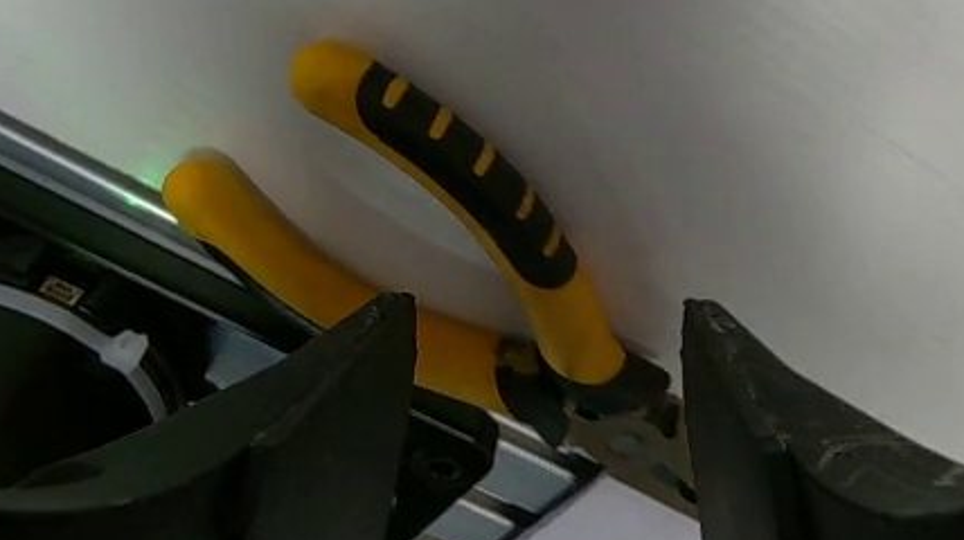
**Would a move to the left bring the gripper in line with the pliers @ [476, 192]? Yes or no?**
Yes

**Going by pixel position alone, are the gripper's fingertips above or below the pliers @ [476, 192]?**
Below

